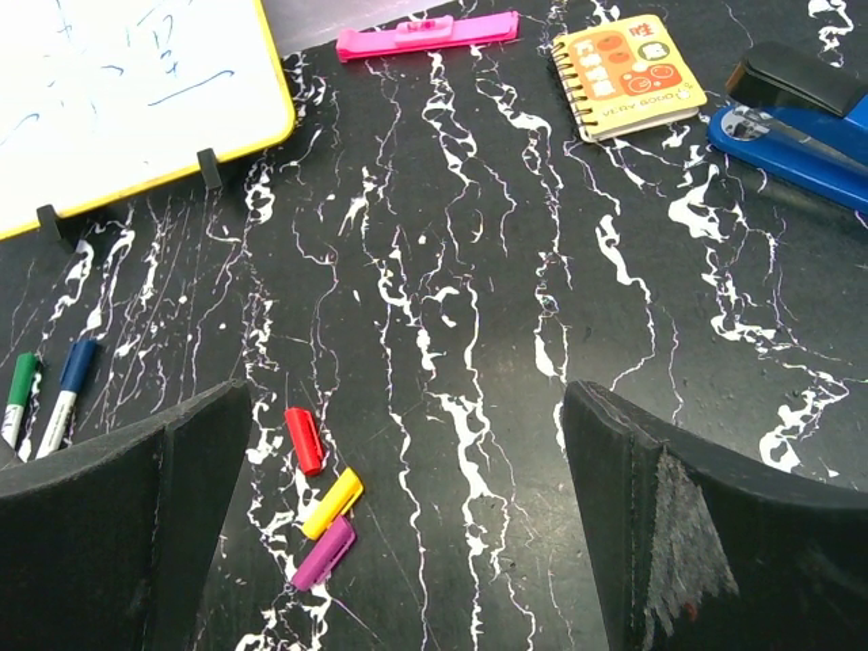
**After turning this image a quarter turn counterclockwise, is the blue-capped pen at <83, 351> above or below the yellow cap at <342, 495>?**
Below.

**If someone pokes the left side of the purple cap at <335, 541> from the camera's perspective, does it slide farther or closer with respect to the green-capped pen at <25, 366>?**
Farther.

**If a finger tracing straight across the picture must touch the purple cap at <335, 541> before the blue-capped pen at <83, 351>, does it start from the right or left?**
Right.

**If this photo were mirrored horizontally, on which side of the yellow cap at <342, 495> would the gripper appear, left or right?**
Left.

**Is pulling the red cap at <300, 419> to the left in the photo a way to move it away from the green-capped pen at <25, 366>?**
No.

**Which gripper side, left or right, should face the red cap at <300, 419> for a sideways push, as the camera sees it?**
Left.

